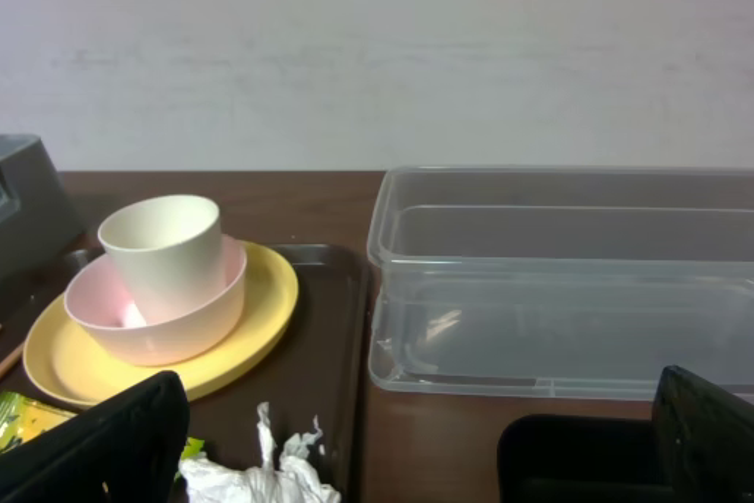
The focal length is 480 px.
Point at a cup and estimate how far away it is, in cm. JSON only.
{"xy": [167, 222], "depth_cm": 33.2}
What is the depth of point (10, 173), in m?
0.41
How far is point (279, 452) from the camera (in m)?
0.26
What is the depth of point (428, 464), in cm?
25.8
